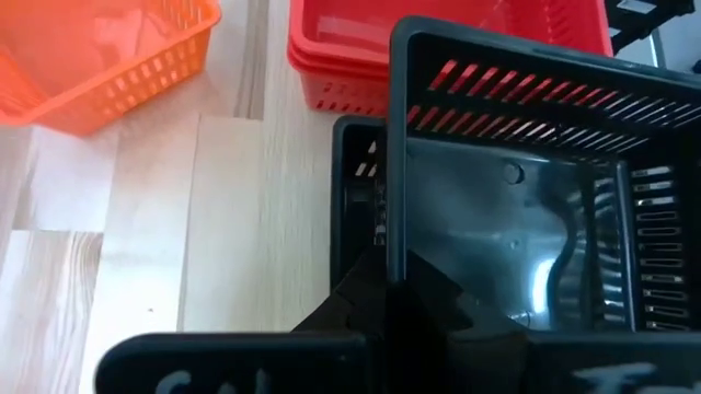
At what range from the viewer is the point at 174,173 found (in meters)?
0.219

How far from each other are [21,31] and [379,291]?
0.903 feet

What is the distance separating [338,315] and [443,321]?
18 millimetres

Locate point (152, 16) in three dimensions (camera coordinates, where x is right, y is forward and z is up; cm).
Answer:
(-13.4, 23.3, 12.2)

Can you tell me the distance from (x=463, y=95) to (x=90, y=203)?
211 mm

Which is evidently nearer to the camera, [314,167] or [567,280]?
[567,280]

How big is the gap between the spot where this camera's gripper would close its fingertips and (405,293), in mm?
28

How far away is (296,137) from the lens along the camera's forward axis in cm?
24.4

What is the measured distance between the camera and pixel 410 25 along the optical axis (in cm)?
10.3

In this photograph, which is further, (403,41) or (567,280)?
(567,280)

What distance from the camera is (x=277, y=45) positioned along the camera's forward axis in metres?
0.256

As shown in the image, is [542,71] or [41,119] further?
[41,119]

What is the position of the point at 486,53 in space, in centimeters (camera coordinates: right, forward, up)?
(4.3, 11.4, 4.8)

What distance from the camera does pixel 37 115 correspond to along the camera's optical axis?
0.156 meters

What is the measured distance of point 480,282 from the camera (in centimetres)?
16.2

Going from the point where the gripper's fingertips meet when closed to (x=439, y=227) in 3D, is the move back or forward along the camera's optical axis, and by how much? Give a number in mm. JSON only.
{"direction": "forward", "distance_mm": 51}

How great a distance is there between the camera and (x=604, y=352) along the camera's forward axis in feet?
0.116

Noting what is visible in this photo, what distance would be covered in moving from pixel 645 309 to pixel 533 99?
13.7 centimetres

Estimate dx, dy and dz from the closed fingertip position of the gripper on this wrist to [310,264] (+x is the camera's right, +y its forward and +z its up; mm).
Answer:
(-38, 119, -22)

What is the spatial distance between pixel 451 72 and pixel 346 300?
91 millimetres

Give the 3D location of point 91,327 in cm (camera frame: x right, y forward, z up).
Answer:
(-14.3, 19.1, -6.9)

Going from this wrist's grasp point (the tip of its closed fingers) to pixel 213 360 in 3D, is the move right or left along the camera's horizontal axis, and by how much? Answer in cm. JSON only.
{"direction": "left", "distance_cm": 2.4}

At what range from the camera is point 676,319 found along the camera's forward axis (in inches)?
6.81

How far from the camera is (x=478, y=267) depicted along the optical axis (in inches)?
6.43

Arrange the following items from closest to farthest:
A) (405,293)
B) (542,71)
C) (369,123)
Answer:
(405,293) < (542,71) < (369,123)

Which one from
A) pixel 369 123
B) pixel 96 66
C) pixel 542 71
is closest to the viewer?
pixel 542 71

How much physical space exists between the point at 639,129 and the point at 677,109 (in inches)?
0.71
